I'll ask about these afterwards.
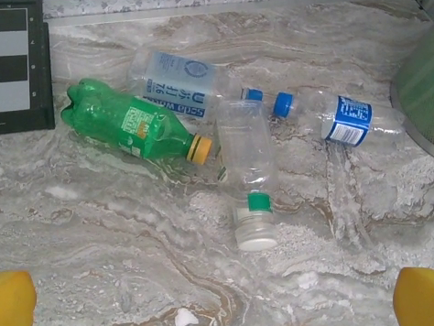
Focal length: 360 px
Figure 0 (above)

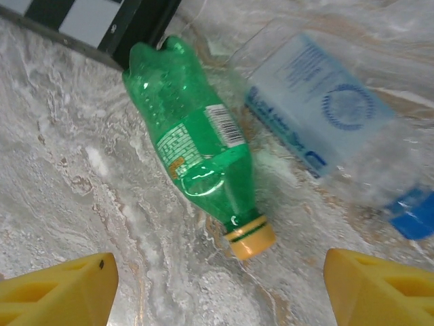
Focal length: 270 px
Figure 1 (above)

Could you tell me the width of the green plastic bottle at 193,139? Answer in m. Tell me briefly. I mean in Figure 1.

0.055 m wide.

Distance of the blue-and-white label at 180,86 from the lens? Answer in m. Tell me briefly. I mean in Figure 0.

Around 0.409 m.

